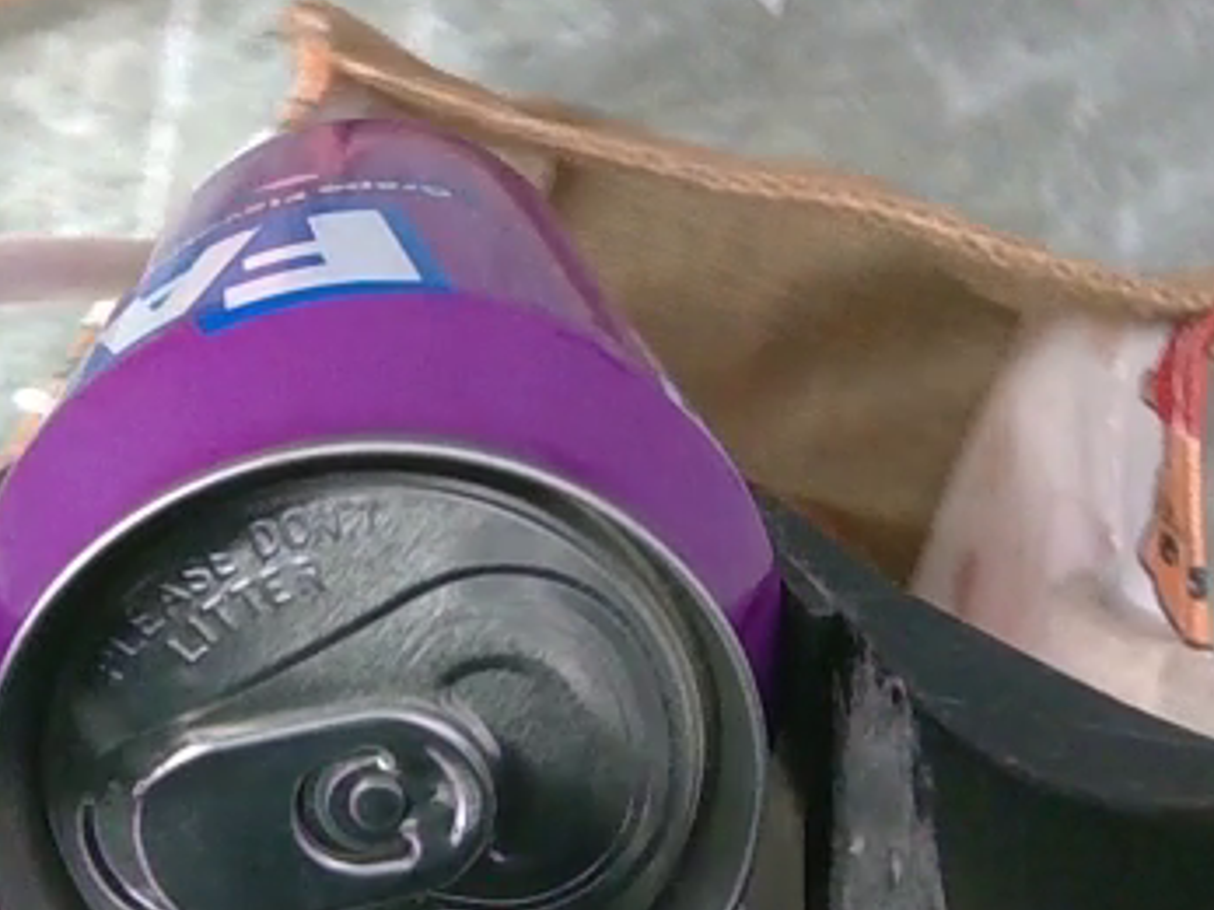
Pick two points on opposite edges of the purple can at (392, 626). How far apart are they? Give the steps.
Actual size ≈ 6.0 cm
Edges: (5, 907), (688, 413)
Size in the image = √((688 - 5)² + (907 - 413)²) = 843 px
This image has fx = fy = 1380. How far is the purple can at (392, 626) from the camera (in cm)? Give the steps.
Distance from the camera = focal length · actual size / size in the image = 1380 · 6.0 / 843 = 9.8 cm
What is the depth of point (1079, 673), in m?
0.179
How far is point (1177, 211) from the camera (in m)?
0.303
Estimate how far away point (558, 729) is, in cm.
9.6
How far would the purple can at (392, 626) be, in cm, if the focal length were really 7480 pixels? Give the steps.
Distance from the camera = focal length · actual size / size in the image = 7480 · 6.0 / 843 = 53.2 cm
